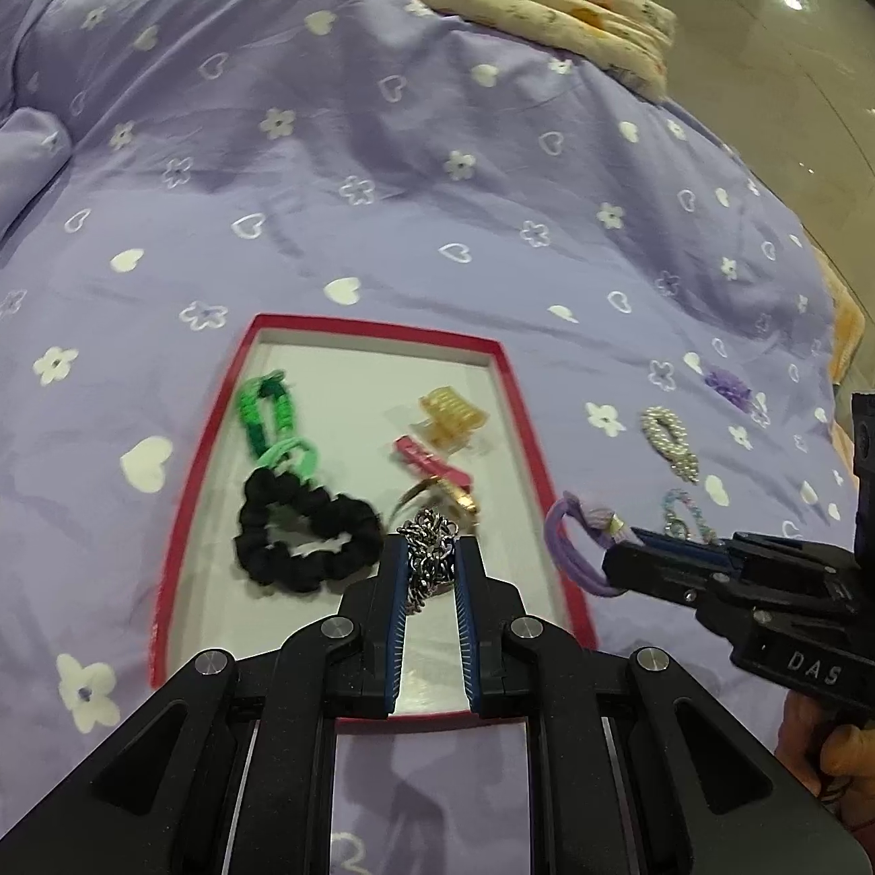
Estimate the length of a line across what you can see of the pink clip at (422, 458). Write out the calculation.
Actual span ≈ 6.0 cm
Edges: (395, 441), (471, 490)
Apparent span = √((471 - 395)² + (490 - 441)²) = 90 px
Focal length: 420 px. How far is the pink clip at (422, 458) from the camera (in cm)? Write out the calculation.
Distance = focal length · actual span / apparent span = 420 · 6.0 / 90 = 28.0 cm
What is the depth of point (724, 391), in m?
0.459
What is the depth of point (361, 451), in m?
0.276
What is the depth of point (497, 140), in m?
0.450
